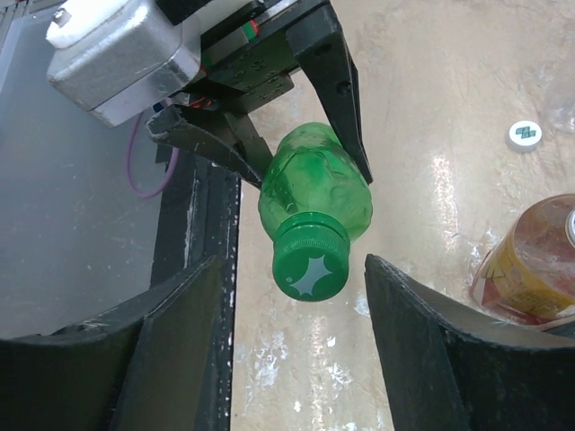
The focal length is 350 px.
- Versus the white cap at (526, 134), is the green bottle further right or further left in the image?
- left
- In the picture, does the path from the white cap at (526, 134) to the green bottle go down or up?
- down
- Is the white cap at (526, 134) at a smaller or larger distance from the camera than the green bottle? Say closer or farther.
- farther
